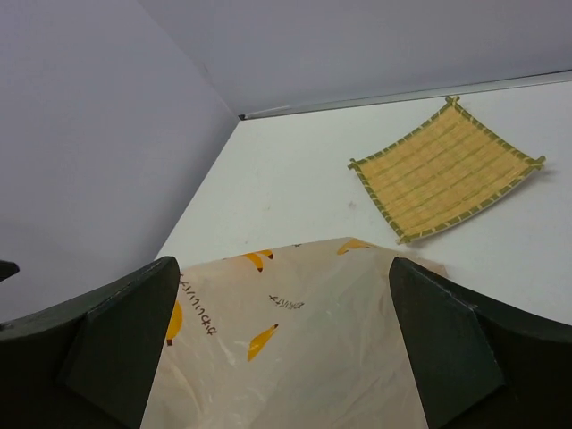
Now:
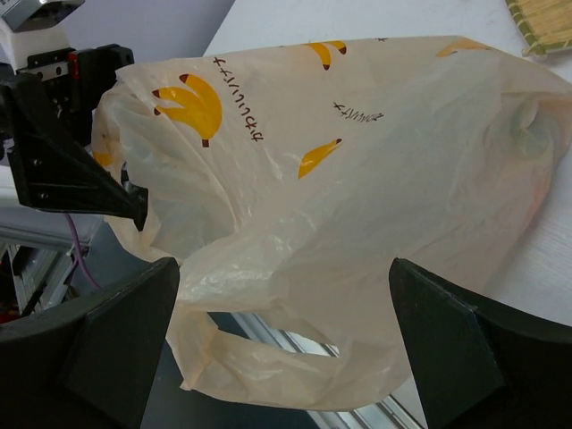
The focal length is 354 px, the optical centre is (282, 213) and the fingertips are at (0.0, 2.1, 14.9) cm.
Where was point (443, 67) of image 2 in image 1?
[341, 263]
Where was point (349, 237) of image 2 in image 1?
[293, 405]
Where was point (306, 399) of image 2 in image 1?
out of view
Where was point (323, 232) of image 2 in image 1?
[270, 403]
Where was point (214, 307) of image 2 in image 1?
out of view
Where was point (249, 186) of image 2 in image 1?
[208, 375]
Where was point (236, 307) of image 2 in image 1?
out of view
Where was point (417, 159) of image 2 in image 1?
[333, 333]
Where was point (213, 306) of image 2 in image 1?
out of view
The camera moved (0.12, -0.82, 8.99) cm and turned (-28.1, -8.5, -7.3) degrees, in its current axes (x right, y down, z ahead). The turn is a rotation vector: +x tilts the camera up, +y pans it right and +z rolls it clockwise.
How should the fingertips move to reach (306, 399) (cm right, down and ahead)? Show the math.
In image 1: out of view, so can't triangulate
Depth ≈ 22.4 cm
Right of the camera ≈ 1.5 cm
Down from the camera ≈ 12.0 cm
From the fingertips = (right, down, depth) − fingertips = (1.5, 12.0, 22.4) − (0.0, 2.1, 14.9) = (1.5, 9.9, 7.5) cm
Is that point where the fingertips would close? no
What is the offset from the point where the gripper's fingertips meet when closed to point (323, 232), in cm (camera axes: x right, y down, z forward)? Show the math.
In image 1: (270, 403)
Lens distortion: small, but there's too little parallax to triangulate reliably
Depth ≈ 20.5 cm
Right of the camera = (x − centre x) × depth ÷ focal length = (323 − 282) × 20.5 ÷ 354 = 2.4 cm
Down from the camera = (y − centre y) × depth ÷ focal length = (232 − 213) × 20.5 ÷ 354 = 1.1 cm
From the fingertips = (right, down, depth) − fingertips = (2.4, 1.1, 20.5) − (0.0, 2.1, 14.9) = (2.4, -1.0, 5.6) cm
Is that point where the fingertips would close? no
